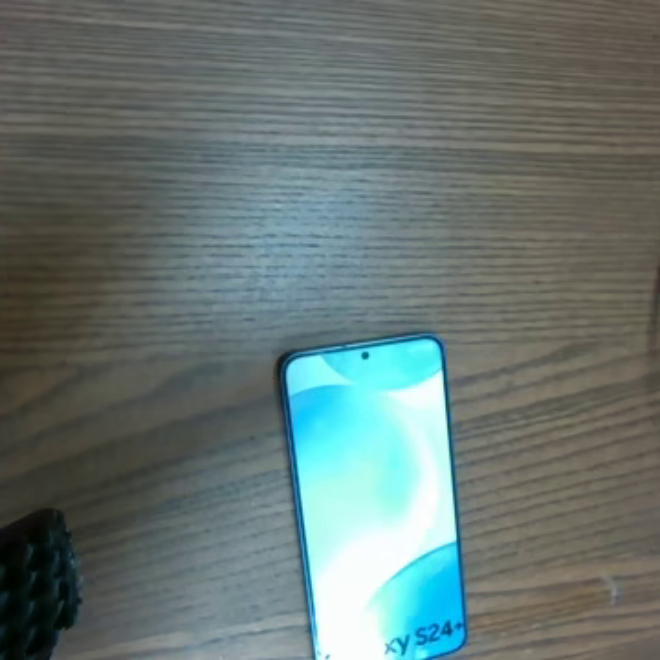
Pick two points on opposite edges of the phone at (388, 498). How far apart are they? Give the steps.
Real size ≈ 7.6 cm
Edge pixels: (295, 506), (456, 493)
Size in pixels = √((456 − 295)² + (506 − 493)²) = 162 px
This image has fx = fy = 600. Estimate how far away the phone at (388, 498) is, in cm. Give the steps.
Depth = focal length × real size ÷ size in pixels = 600 × 7.6 ÷ 162 = 28.1 cm
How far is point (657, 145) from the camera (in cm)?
30.6
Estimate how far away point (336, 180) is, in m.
0.260
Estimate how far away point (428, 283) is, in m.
0.277
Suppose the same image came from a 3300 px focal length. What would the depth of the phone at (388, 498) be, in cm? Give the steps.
Depth = focal length × real size ÷ size in pixels = 3300 × 7.6 ÷ 162 = 154.8 cm
